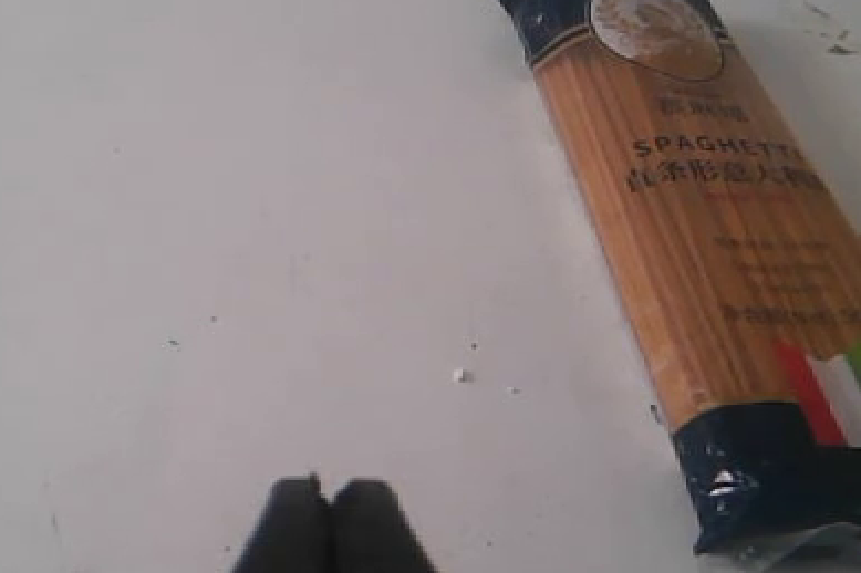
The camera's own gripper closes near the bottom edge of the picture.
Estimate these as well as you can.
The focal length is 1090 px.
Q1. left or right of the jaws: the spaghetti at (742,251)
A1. right

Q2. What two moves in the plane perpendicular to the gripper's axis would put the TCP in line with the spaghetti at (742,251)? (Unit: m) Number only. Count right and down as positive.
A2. (0.138, 0.049)

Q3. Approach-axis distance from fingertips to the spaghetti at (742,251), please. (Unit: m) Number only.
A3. 0.237

